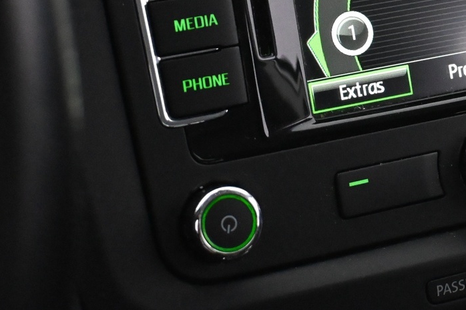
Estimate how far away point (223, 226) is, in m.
0.431
